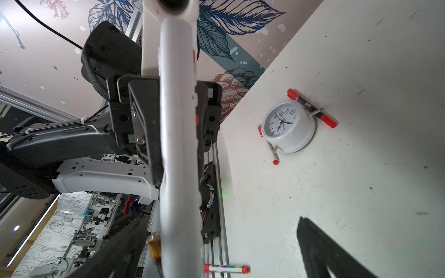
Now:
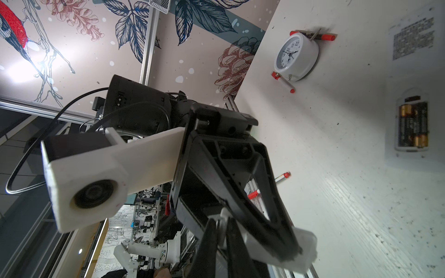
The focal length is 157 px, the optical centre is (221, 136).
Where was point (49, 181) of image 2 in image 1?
moved
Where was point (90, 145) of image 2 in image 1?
moved
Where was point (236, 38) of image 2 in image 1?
[232, 67]
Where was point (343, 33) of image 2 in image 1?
[345, 125]
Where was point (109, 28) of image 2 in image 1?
[80, 10]
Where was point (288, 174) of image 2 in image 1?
[248, 269]
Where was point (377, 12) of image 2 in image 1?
[393, 124]
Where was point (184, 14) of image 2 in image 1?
hidden
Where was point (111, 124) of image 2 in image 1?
moved
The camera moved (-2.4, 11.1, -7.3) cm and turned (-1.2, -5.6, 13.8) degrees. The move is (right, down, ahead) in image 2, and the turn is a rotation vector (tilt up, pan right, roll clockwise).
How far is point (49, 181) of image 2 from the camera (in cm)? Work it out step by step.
Same point in image 1: it moved, so can't triangulate
Depth ≈ 7.4 cm
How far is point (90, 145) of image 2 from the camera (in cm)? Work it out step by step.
Same point in image 1: it moved, so can't triangulate
Depth ≈ 9.2 cm
